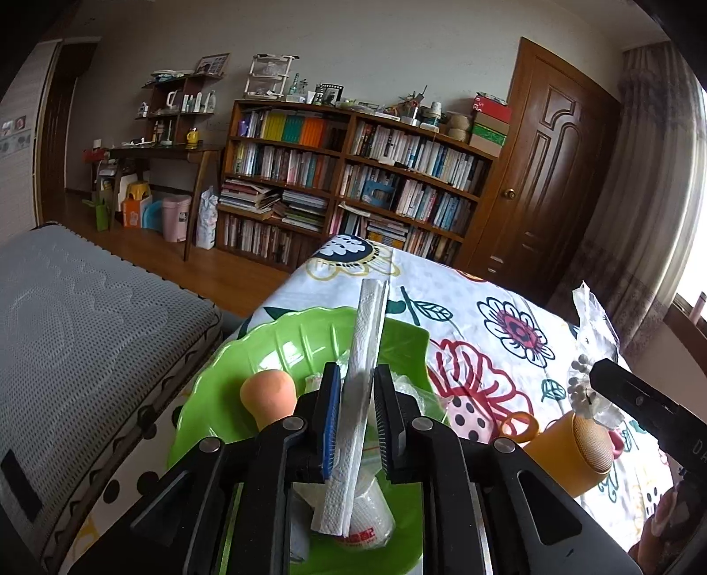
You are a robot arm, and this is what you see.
Which of these is closer to the viewer: the green bowl at (x=248, y=358) or the folded paper towel at (x=360, y=398)? Reply in plain English.
Answer: The folded paper towel is the nearer one.
please estimate depth for the spot at pixel (x=325, y=230)
Round it. Reply in plain English.
Answer: Close to 158 centimetres.
Is the spot at pixel (x=553, y=387) or is the spot at pixel (x=303, y=414) the farther one from the camera? Reply in plain English.
Answer: The spot at pixel (x=553, y=387) sits farther back.
Where along the depth axis is the spot at pixel (x=324, y=149), counting from the camera? Round it. Reply in plain English.
Answer: Roughly 137 centimetres from the viewpoint.
What's the camera depth reading for the spot at pixel (x=547, y=171)? Round it. Reply in plain English.
Answer: Close to 128 centimetres.
What depth would a depth sensor at the camera report for the spot at pixel (x=489, y=408)? Round it. Reply in plain English.
Answer: Roughly 23 centimetres.
